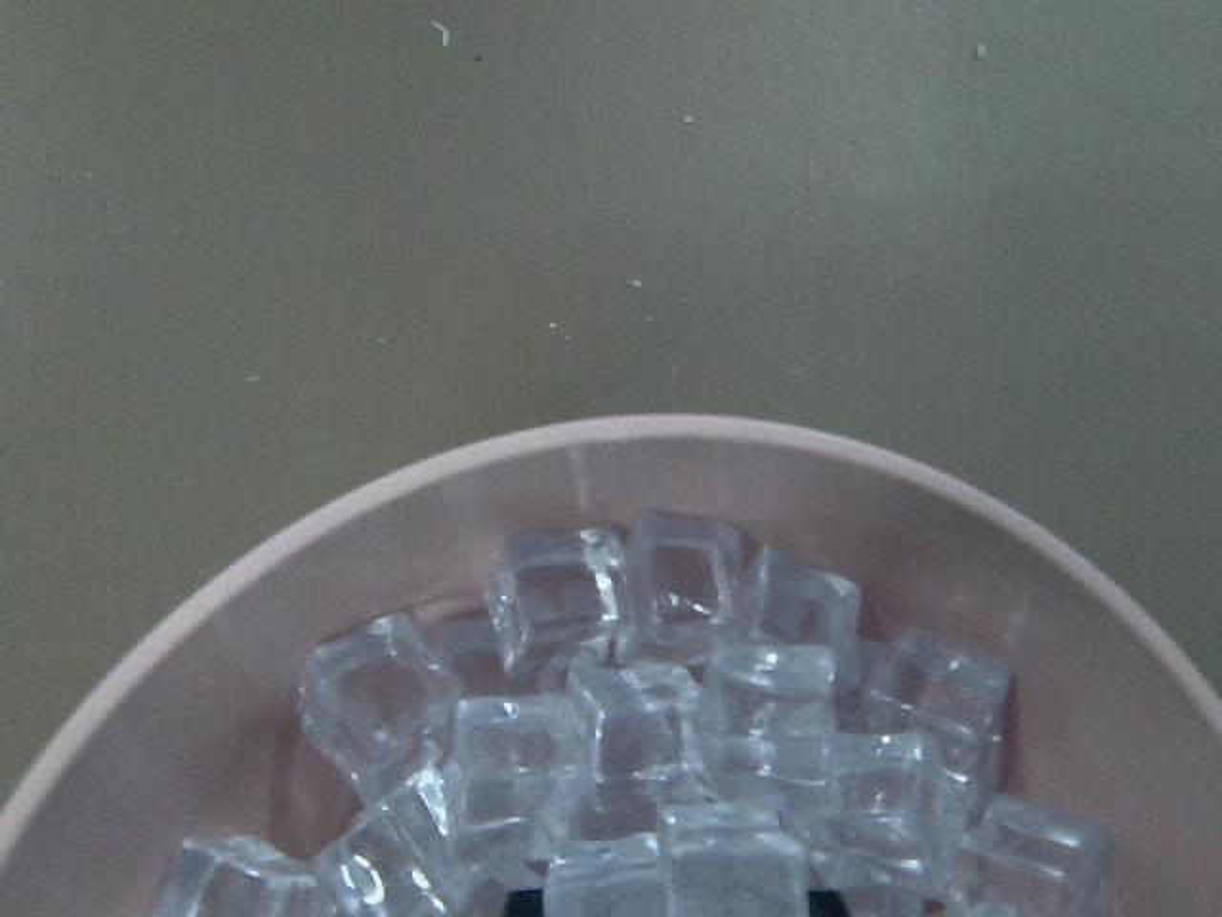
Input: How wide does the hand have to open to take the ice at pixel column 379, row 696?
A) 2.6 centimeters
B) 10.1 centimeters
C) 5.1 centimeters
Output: A)
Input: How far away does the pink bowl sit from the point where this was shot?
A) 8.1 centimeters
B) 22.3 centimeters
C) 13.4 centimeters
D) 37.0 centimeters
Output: C)
